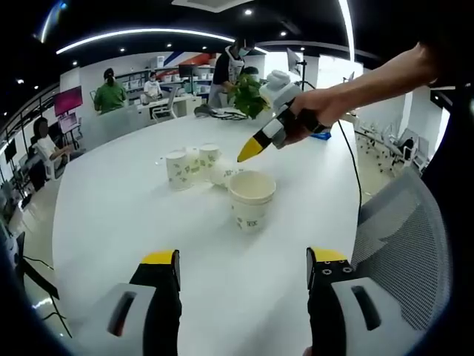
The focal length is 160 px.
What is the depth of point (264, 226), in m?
0.288
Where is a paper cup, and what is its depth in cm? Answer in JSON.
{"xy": [178, 168], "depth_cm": 34.4}
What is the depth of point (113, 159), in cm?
51.2
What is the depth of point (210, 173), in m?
0.365
